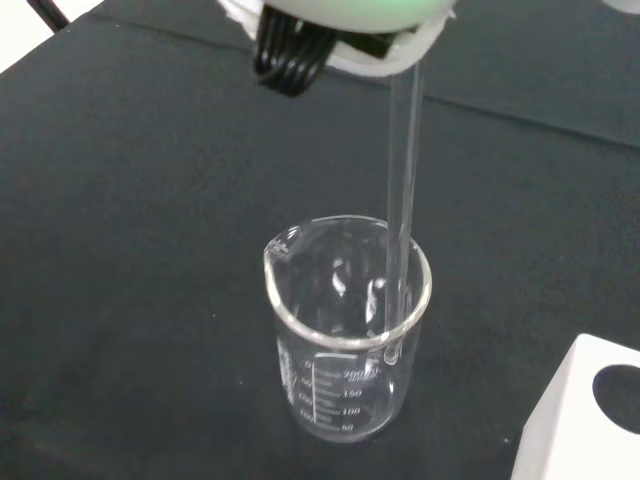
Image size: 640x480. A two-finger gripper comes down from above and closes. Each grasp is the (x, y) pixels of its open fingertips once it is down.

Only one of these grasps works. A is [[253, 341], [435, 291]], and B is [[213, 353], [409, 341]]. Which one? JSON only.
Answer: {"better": "A", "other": "finger_hits_object"}

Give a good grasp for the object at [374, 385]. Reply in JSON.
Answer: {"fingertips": [[243, 309], [446, 317]]}

